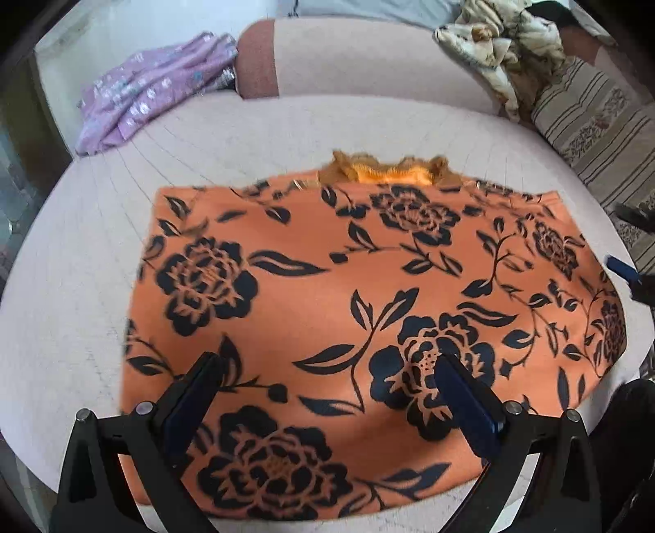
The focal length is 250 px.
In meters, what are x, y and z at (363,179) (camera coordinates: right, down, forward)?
(0.036, -0.098, 0.232)

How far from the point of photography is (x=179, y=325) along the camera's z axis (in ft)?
0.443

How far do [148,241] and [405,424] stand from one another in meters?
0.221

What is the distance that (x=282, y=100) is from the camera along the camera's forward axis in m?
0.427

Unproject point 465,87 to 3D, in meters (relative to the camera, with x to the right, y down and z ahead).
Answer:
(0.364, -0.502, 0.440)

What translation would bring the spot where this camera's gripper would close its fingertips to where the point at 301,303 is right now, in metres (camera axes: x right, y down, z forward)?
(-0.014, -0.022, 0.013)

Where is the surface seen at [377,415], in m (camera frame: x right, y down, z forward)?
(0.025, 0.066, 0.111)

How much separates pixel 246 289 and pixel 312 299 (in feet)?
0.136

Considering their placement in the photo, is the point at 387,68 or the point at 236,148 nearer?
the point at 236,148

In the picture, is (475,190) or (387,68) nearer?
(475,190)

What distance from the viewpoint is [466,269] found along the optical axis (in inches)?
6.39

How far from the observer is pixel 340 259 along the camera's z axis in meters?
0.163

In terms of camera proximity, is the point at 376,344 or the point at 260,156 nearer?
the point at 376,344

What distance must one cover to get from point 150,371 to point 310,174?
21.7 centimetres

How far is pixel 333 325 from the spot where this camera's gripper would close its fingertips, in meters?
0.012

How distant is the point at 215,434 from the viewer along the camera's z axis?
0.104 metres

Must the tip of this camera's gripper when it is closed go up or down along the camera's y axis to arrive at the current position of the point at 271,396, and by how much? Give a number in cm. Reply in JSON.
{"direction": "down", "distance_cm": 2.4}

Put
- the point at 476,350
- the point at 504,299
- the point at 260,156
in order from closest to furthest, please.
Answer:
the point at 476,350 < the point at 504,299 < the point at 260,156

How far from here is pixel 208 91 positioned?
1.434ft

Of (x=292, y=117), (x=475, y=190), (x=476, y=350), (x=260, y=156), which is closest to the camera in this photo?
(x=476, y=350)

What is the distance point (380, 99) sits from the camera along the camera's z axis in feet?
1.473

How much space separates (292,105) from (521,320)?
493mm

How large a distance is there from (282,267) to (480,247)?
0.511 ft

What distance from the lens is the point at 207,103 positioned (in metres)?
0.413

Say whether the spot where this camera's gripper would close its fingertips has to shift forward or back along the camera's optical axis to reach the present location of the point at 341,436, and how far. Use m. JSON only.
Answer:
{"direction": "back", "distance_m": 0.025}

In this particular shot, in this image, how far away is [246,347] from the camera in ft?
0.430

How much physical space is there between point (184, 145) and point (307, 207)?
0.285m
